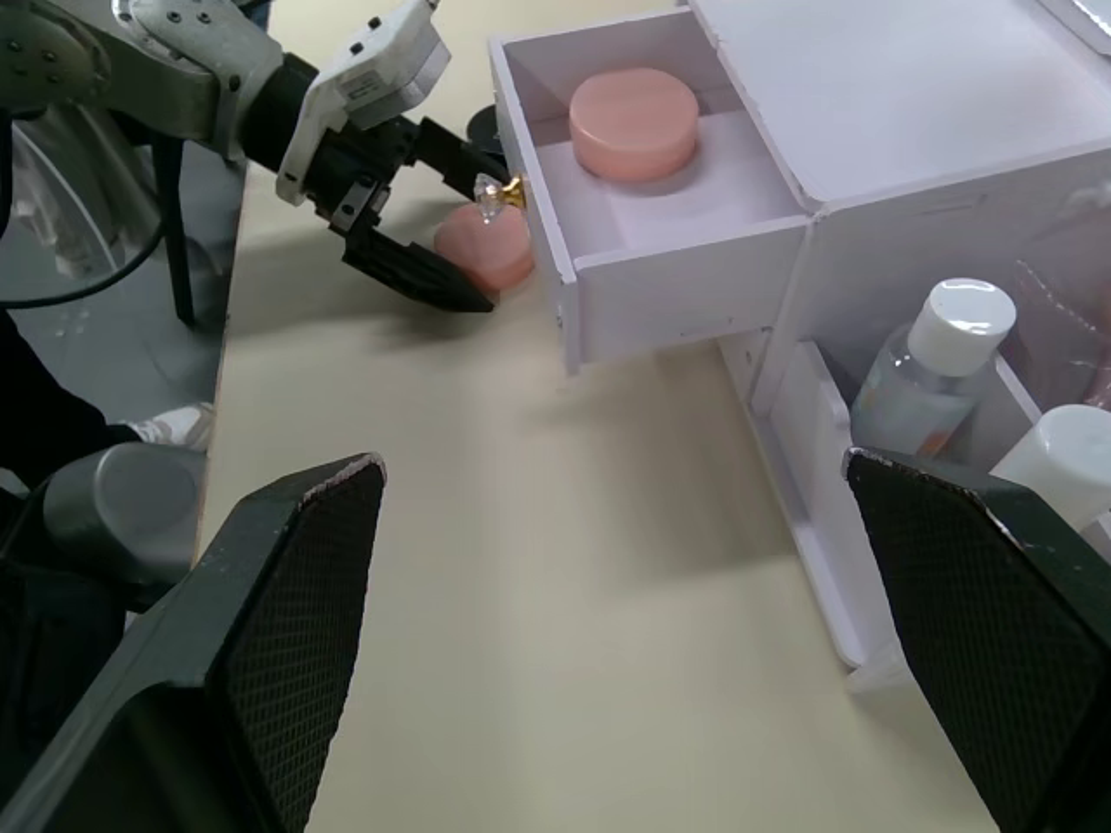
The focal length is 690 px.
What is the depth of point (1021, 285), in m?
0.240
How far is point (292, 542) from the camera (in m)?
0.069
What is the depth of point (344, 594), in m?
0.082
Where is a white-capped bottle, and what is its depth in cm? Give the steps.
Location: (927, 377)
Endpoints: (886, 345), (981, 393)
Size in pixels = sqrt((981 - 886)^2 + (393 - 345)^2) = 106 px
Physical size ≈ 3.2 cm
Distance = focal length * physical size / size in pixels = 690 * 3.2 / 106 = 20.8 cm
